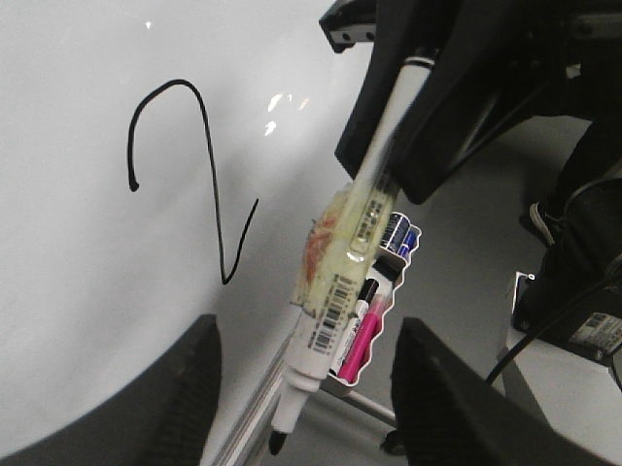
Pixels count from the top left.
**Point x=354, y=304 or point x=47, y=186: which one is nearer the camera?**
point x=354, y=304

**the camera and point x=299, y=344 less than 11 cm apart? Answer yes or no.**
no

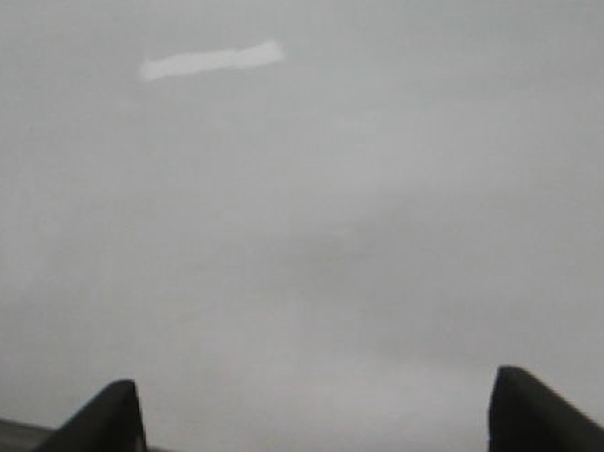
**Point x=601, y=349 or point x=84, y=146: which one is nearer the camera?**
point x=601, y=349

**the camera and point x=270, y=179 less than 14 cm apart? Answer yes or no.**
no

